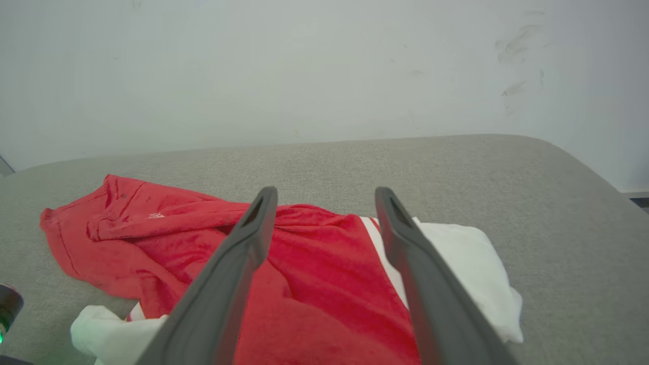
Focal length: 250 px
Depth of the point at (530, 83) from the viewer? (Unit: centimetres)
50.2 centimetres.
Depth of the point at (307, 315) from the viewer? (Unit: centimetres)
15.7 centimetres.
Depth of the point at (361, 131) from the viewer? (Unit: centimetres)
58.9 centimetres.
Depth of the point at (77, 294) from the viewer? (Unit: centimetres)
22.3 centimetres.
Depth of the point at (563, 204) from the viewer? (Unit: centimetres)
26.8 centimetres.
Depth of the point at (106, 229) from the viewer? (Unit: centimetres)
25.1 centimetres.
